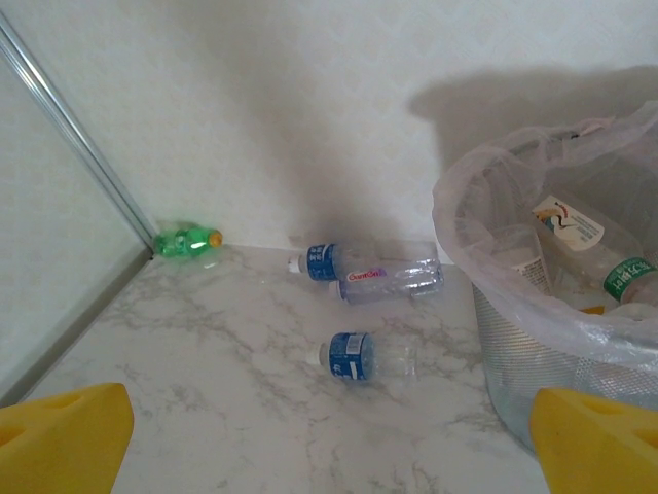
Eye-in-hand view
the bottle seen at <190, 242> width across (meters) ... 0.061
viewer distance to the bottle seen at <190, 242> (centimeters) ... 87.4
